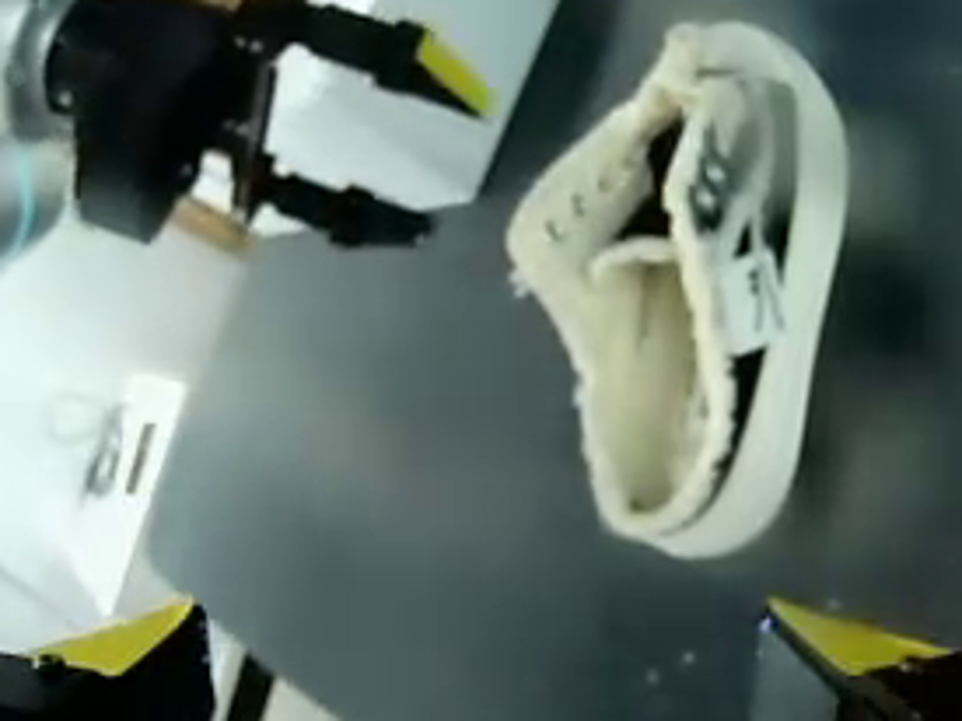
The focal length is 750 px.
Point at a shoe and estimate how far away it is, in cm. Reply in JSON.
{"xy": [683, 411], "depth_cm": 30.4}
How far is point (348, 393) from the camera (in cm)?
54.8
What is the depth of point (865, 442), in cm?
26.1
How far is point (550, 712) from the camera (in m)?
0.312
